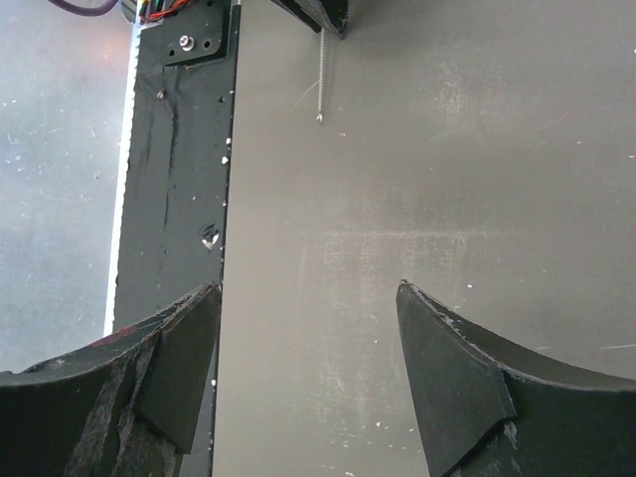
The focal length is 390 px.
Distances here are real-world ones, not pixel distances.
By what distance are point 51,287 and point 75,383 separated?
410 millimetres

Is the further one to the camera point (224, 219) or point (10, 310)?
point (10, 310)

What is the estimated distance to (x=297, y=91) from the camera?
1.034ft

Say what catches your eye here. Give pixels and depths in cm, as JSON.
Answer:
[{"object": "black base rail", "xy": [180, 149], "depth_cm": 35.3}]

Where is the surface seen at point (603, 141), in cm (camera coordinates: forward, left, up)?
(23.0, -17.1, 6.0)

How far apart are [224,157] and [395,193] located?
0.500 feet

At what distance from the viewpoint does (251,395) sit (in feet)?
0.99

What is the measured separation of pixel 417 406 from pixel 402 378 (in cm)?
14.6

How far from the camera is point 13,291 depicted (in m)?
0.42

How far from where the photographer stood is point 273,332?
0.30m

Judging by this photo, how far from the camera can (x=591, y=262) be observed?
0.741 feet

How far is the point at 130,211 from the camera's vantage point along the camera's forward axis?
0.37 m

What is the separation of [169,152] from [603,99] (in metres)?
0.33

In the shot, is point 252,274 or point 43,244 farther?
point 43,244

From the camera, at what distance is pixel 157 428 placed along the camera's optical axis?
89mm

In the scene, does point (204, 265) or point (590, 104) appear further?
point (204, 265)

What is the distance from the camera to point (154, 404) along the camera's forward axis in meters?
0.09

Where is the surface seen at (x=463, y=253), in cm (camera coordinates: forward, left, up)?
(25.4, -9.5, -0.8)
